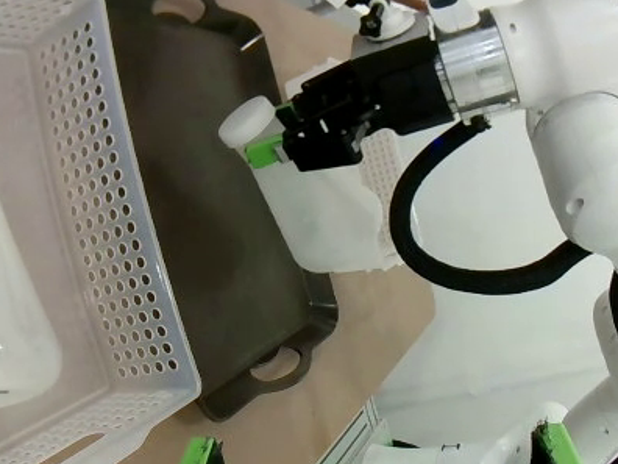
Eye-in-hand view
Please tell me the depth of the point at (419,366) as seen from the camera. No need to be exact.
7 ft
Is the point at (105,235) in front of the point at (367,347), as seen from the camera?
yep
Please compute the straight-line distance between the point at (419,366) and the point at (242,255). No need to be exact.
6 ft
